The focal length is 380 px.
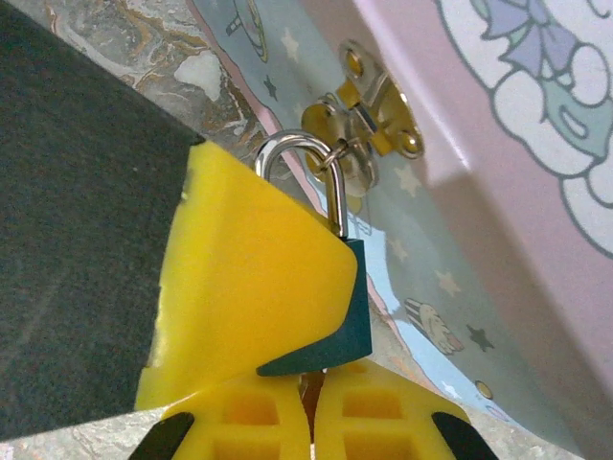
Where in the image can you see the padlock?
(336,321)

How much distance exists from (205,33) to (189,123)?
3.7 cm

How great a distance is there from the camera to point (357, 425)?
0.060 m

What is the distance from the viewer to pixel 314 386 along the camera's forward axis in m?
0.074

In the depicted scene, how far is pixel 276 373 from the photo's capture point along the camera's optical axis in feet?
0.230

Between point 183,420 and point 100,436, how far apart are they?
13.0cm

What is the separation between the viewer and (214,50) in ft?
0.504

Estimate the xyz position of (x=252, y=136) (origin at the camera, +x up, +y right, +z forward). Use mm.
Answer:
(39, -24, 158)

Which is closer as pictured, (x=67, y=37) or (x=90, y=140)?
(x=90, y=140)

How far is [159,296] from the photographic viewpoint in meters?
0.050

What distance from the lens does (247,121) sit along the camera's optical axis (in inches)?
6.20

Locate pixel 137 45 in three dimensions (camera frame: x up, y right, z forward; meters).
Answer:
(0.078, -0.073, 0.158)

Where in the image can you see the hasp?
(375, 123)

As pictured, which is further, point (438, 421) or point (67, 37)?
point (67, 37)

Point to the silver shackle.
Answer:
(295, 151)

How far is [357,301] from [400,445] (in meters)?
0.027

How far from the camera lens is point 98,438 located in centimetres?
15.8

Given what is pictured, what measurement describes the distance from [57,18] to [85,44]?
1.6 centimetres

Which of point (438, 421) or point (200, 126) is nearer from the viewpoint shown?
point (438, 421)

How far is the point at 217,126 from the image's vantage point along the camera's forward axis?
0.158 meters
